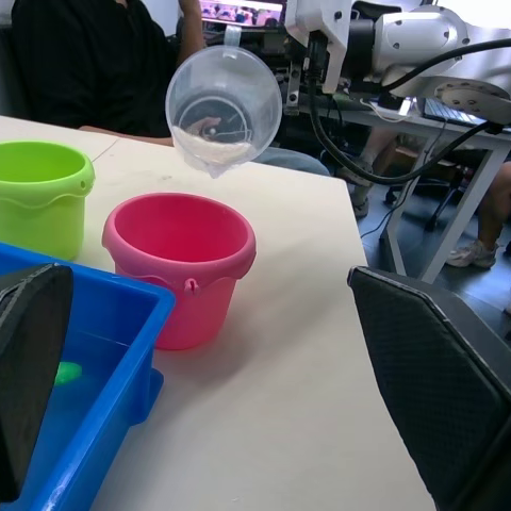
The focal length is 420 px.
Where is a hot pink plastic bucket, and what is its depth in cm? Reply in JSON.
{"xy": [185, 244], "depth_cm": 37.7}
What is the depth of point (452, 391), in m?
0.07
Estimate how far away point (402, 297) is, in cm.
7.9
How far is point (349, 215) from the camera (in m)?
0.60
